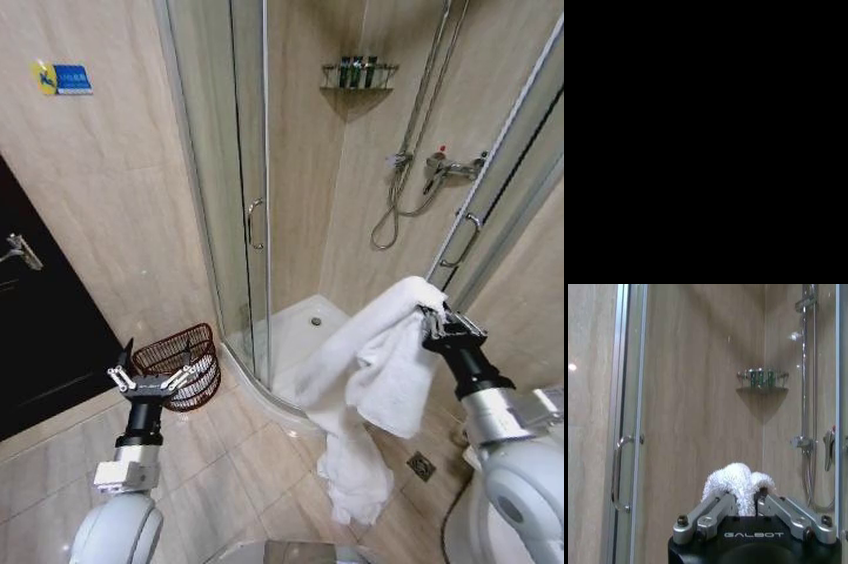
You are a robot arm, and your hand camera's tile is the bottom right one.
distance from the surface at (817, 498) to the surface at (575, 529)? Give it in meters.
About 1.046 meters.
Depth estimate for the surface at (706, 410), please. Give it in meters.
About 1.117 meters.
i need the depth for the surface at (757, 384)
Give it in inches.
About 47.3 inches.
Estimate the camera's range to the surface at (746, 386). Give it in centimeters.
About 120.3 centimeters.
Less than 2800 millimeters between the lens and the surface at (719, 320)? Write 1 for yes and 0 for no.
1
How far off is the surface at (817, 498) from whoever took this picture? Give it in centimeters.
About 98.3 centimeters.
